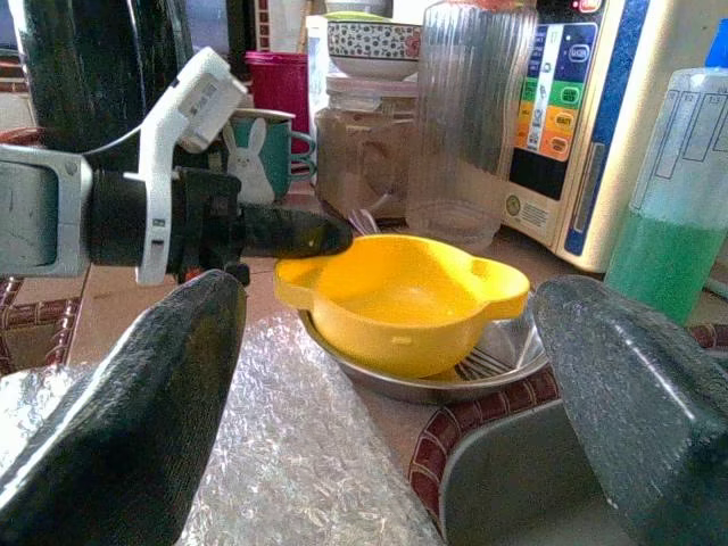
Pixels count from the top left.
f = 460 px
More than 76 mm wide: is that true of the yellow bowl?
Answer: Yes.
